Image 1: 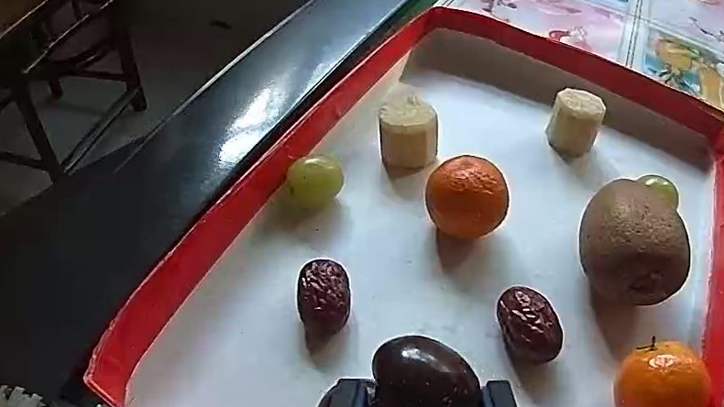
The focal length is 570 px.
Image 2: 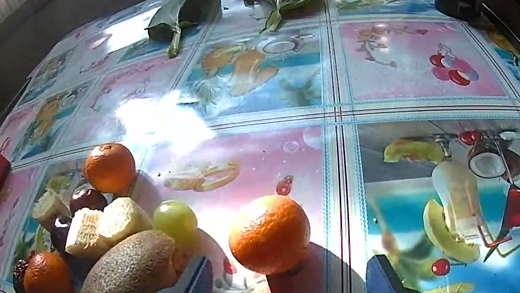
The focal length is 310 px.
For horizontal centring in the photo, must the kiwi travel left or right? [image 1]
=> left
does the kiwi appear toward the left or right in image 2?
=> left
